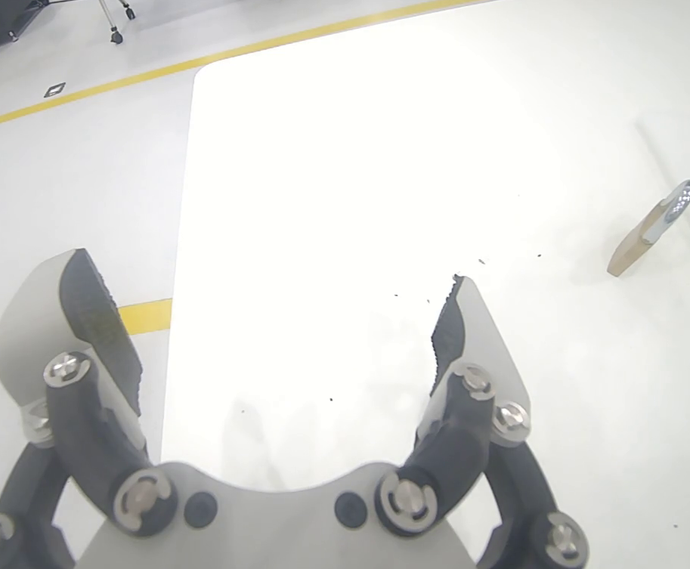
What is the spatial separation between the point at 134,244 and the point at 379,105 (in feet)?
3.60

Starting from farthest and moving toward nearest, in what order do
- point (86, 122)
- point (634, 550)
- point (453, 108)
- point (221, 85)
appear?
point (86, 122), point (221, 85), point (453, 108), point (634, 550)

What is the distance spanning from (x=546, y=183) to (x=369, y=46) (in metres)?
0.25

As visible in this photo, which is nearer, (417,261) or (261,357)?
(261,357)

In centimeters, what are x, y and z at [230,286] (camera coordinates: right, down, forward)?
(-8.3, 0.2, 25.6)

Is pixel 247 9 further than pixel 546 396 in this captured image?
Yes

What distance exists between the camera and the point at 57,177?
4.466 feet

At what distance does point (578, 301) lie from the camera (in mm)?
244

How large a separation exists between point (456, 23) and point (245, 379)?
439 mm

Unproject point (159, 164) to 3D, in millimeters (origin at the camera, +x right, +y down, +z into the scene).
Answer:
(-747, -487, 1337)

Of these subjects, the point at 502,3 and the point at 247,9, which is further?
the point at 247,9

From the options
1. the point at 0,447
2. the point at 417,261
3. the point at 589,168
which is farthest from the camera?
the point at 0,447

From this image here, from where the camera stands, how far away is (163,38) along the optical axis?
1898 millimetres

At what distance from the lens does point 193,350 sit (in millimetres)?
233

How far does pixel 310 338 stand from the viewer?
0.24 metres

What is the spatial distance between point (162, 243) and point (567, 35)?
113.5 centimetres

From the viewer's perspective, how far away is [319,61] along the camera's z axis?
390 mm

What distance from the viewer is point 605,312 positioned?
24.0 cm

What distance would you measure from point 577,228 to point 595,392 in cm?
11.2

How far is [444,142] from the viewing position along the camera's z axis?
1.039 ft

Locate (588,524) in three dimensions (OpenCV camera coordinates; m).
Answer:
(0.116, 0.114, 0.188)

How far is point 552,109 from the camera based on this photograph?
0.33m

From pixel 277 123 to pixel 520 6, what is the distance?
316mm
